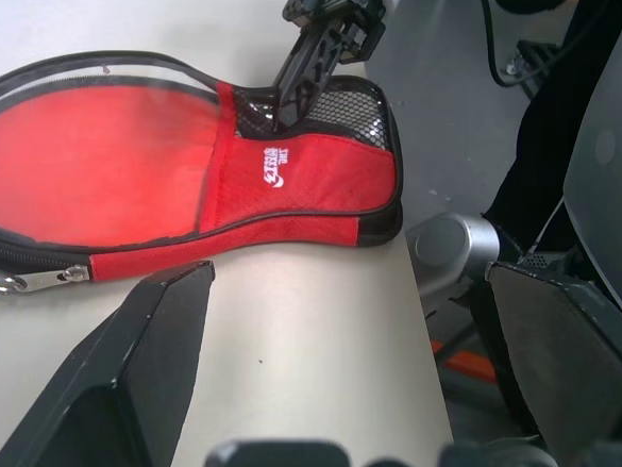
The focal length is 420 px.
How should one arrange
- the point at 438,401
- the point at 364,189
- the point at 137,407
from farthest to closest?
1. the point at 364,189
2. the point at 438,401
3. the point at 137,407

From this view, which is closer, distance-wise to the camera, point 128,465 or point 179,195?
point 128,465

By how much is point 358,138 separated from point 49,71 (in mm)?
214

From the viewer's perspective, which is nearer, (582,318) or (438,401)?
(582,318)

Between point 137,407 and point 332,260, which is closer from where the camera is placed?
point 137,407

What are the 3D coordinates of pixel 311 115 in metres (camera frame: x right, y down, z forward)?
(0.000, -0.076, 0.273)

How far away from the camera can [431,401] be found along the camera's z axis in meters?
0.190

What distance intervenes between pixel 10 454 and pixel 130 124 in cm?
24.8

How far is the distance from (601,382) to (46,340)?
0.206 metres

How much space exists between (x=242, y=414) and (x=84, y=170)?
6.41 inches

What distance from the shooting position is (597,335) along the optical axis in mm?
65

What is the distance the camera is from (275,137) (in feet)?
0.872

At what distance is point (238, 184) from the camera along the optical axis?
238mm

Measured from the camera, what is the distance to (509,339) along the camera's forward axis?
3.63 inches

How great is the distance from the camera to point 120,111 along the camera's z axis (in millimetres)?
275

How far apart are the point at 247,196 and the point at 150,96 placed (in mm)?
116

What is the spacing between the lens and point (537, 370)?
0.081 meters

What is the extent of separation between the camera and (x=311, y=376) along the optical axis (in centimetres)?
19.3

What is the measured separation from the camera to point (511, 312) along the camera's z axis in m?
0.092

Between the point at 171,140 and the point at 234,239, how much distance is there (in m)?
0.086

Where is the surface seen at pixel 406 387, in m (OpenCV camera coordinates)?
(0.045, 0.072, 0.193)

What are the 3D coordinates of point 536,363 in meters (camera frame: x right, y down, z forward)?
(0.045, 0.026, 0.081)

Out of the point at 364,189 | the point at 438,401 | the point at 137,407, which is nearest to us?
the point at 137,407
